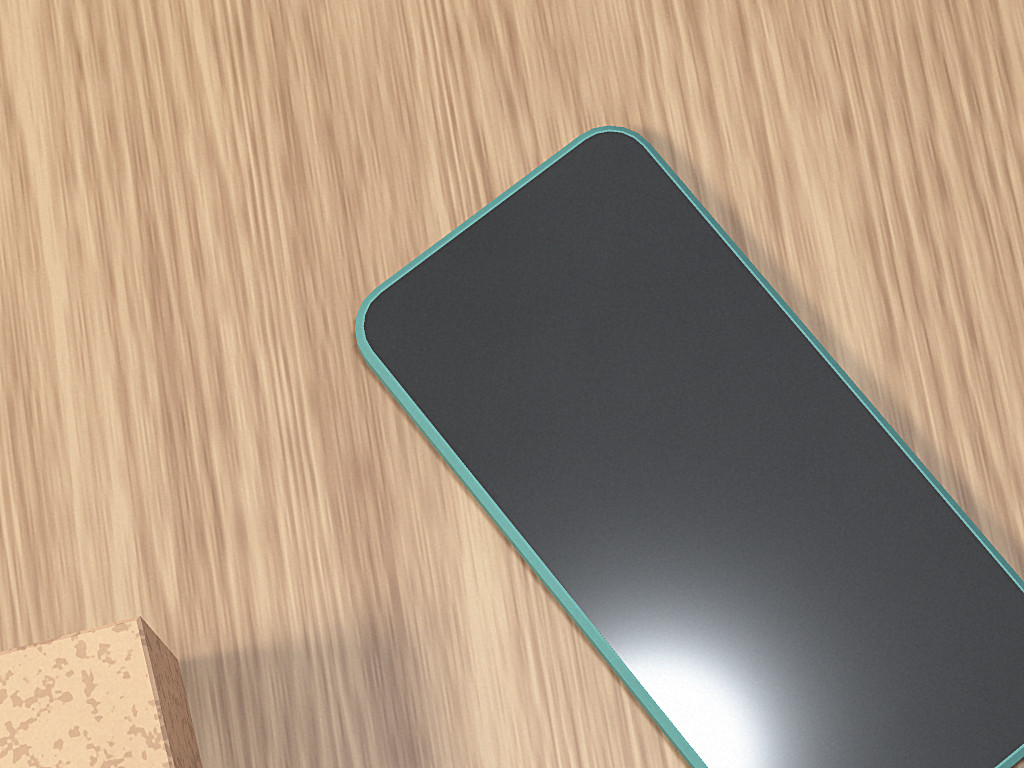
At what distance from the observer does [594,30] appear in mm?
572

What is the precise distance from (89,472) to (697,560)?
0.130 m

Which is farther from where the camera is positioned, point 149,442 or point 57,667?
point 149,442

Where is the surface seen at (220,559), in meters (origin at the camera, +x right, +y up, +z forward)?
(-0.061, -0.037, 0.542)

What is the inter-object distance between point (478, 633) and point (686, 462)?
0.056 metres

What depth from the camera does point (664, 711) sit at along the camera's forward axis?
52.5 centimetres

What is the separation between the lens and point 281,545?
0.543 m

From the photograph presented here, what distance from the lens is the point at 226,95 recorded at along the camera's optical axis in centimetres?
56.9

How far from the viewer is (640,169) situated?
0.555m

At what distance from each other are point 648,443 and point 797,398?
3.3 cm

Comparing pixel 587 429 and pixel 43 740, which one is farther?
pixel 587 429

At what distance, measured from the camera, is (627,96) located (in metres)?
0.568

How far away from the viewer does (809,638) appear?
52.9 centimetres

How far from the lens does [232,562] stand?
1.779 ft

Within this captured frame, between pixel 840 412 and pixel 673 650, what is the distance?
0.062 m

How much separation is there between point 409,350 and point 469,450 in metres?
0.025

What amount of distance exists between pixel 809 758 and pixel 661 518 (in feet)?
0.190

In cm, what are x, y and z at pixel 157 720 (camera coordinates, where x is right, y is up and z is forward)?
(-6.6, -6.2, 47.8)

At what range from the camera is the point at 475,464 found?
1.768 feet

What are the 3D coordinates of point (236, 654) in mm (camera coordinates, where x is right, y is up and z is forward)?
(-58, -56, 537)
